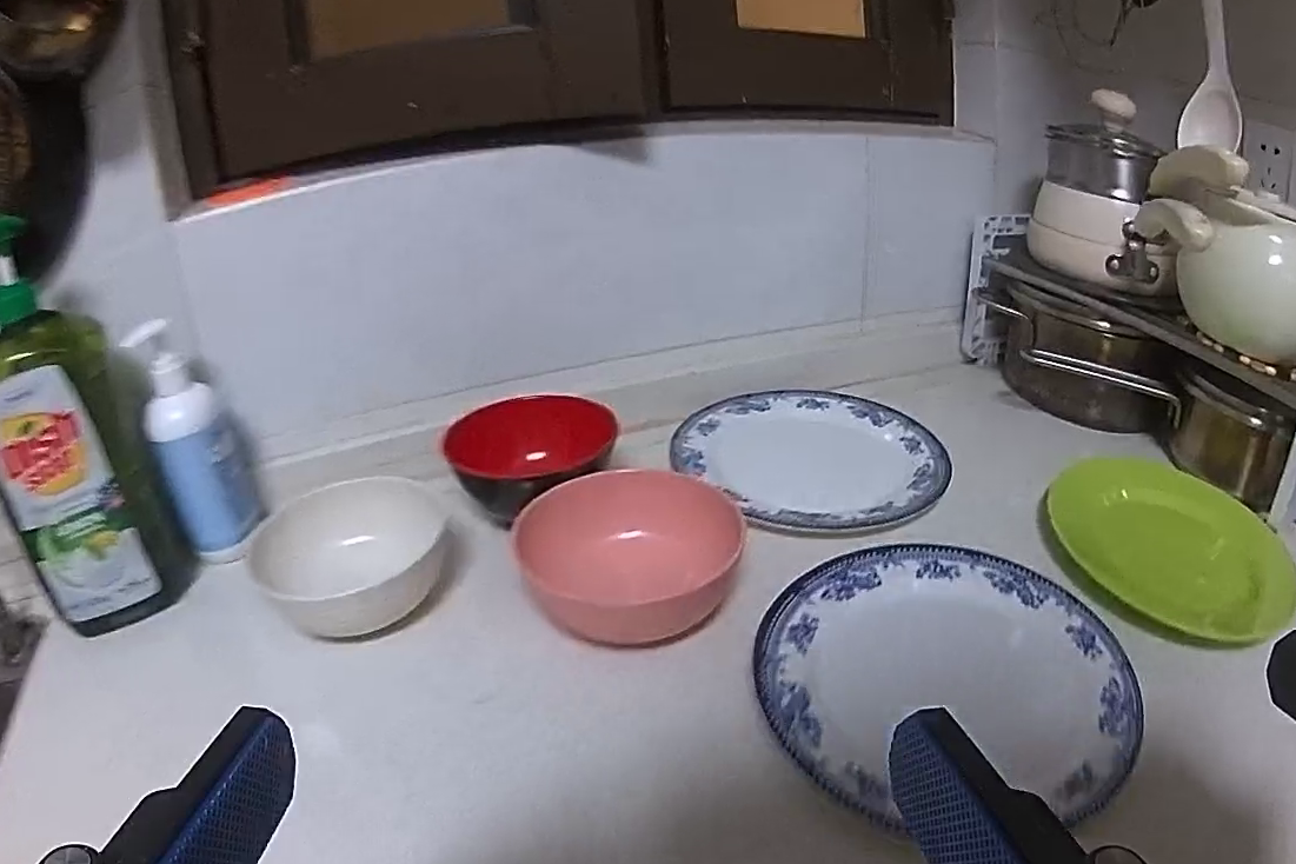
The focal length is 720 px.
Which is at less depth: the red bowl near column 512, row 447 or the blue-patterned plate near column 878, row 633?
the blue-patterned plate
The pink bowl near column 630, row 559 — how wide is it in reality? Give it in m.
Approximately 0.123 meters.
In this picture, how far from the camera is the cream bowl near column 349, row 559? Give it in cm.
Close to 45.9 centimeters.
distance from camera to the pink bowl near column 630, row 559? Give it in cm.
Roughly 43.0 centimeters from the viewpoint.
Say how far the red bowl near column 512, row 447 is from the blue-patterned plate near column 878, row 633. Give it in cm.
Around 28.6 centimeters.
